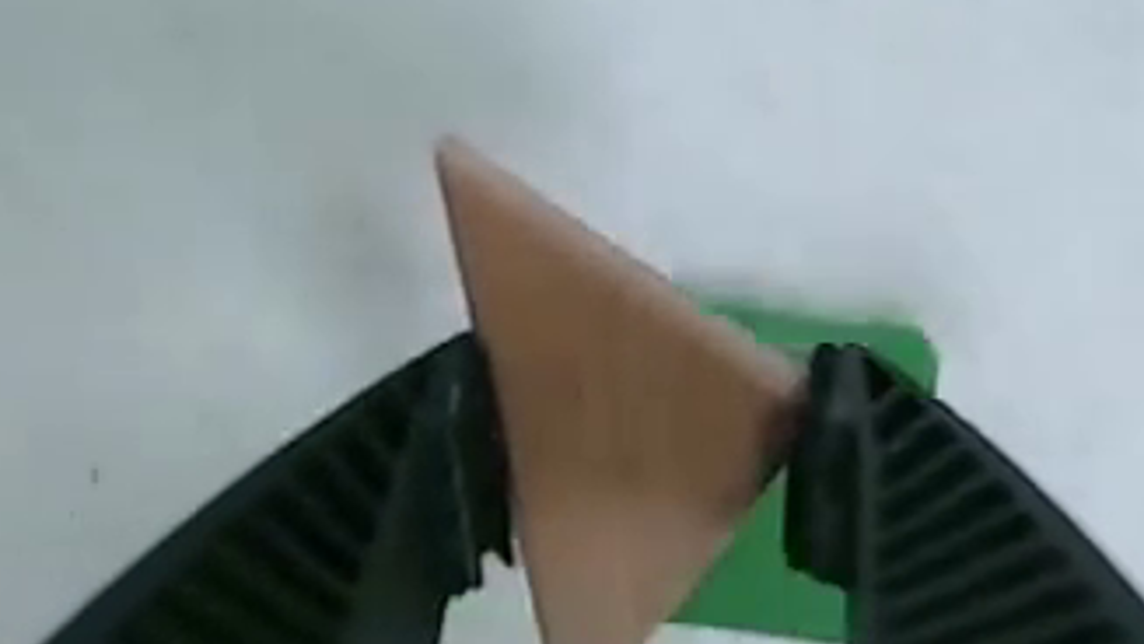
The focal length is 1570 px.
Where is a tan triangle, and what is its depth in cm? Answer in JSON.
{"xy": [645, 411], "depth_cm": 12.2}
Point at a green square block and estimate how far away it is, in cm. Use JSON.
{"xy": [746, 593], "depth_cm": 16.6}
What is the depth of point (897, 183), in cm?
15.8
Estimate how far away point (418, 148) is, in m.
0.159
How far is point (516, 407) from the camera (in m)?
0.123
